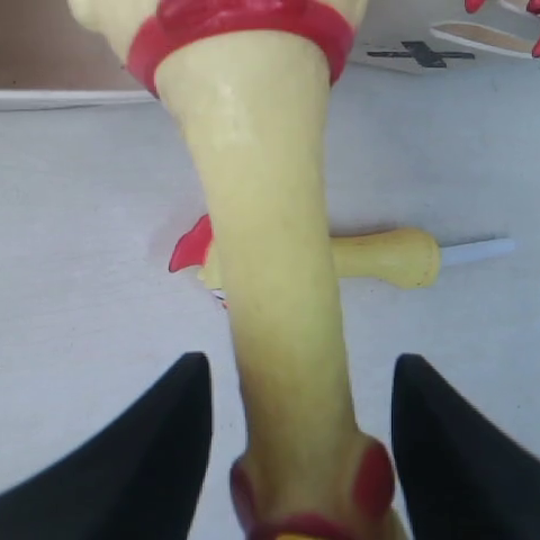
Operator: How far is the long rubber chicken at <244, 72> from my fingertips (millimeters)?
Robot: 69 mm.
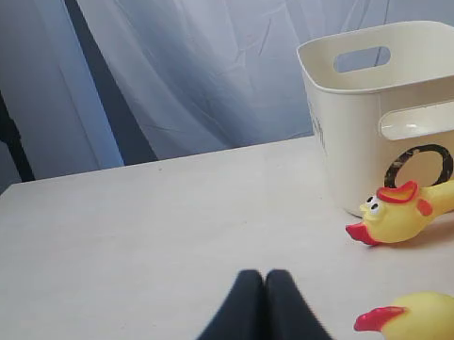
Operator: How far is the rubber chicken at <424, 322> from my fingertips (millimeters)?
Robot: 207 mm.
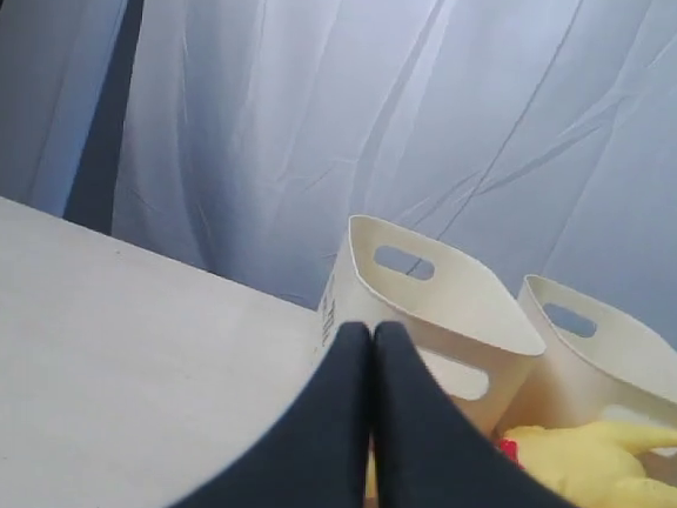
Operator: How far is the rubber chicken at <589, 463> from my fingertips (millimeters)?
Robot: 407 mm.
